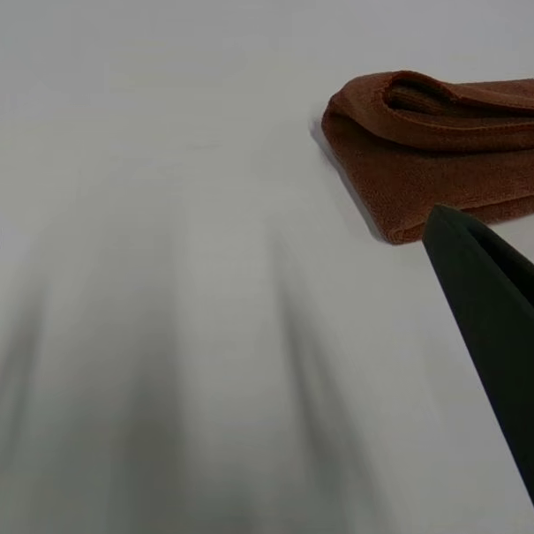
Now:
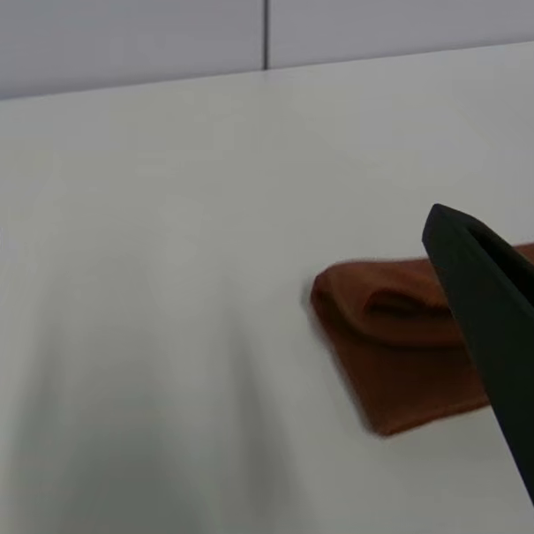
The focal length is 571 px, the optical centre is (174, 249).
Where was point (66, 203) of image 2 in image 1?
[65, 53]
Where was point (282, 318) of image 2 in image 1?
[289, 145]
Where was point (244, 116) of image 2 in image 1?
out of view
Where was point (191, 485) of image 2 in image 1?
[182, 278]
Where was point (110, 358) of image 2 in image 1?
[101, 174]
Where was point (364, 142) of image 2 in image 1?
[384, 11]
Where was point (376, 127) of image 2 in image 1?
[398, 0]
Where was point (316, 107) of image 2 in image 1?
out of view
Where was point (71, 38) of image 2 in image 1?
out of view
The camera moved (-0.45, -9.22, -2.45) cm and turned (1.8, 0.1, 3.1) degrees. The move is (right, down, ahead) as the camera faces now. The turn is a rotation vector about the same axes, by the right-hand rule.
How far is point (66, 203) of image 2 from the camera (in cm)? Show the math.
In image 1: (65, 53)
Lens distortion: small
With the camera's turn undone = (65, 53) rotated by (-1.8, -0.1, -3.1) degrees = (55, 79)
Disparity in y = 79 - 203 = -124 px
Pixels from centre = 79 - 249 = -170 px
Depth = (focal length * move down - pixels from centre * move ahead) / disparity = (571 * (-9.22) - (-170) * (-2.45)) / (-124) = (-5264.62 - 416.5) / (-124) = -5681.12 / (-124) = 45.8 cm
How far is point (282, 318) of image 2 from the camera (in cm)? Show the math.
In image 1: (289, 145)
Lens distortion: small
With the camera's turn undone = (289, 145) rotated by (-1.8, -0.1, -3.1) degrees = (282, 157)
Disparity in y = 157 - 318 = -161 px
Pixels from centre = 157 - 249 = -92 px
Depth = (focal length * move down - pixels from centre * move ahead) / disparity = (571 * (-9.22) - (-92) * (-2.45)) / (-161) = (-5264.62 - 225.4) / (-161) = -5490.02 / (-161) = 34.1 cm
